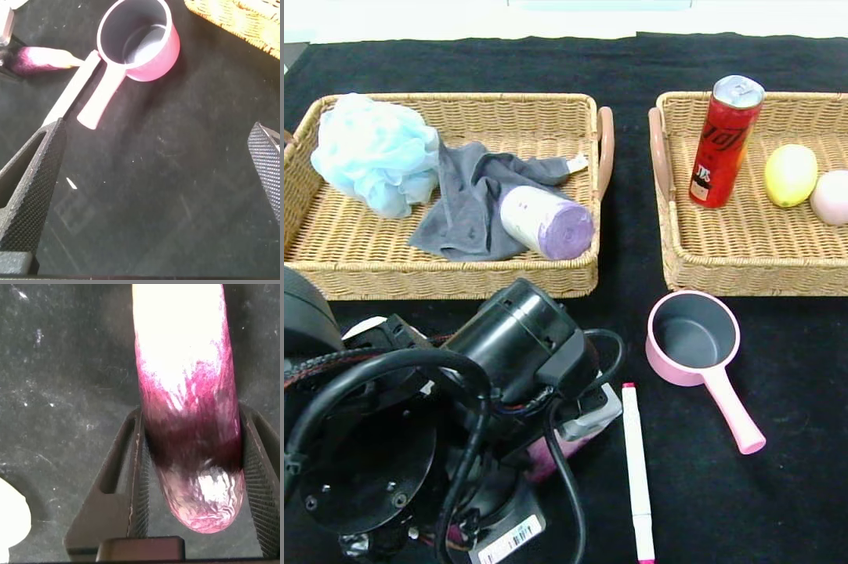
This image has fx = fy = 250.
What's the depth to the glossy magenta tube seen at 188,400? Give it in cm. Roughly is fine. Spell it out.
nine centimetres
Compare pixel 34,385 with pixel 185,453: which one is closer to the camera?
pixel 185,453
I want to know how far pixel 81,523 is from the camera. Give it in cm. Roughly is fine. Spell it out.
seven centimetres
What's the camera's distance to pixel 160,468? Give it in cm. Roughly is fine. Spell it out.
eleven centimetres
Length of the straight line joining pixel 216,351 and the glossy magenta tube seen at 188,400? Give it in cm. Roughly is fine. Spell it out.
two centimetres
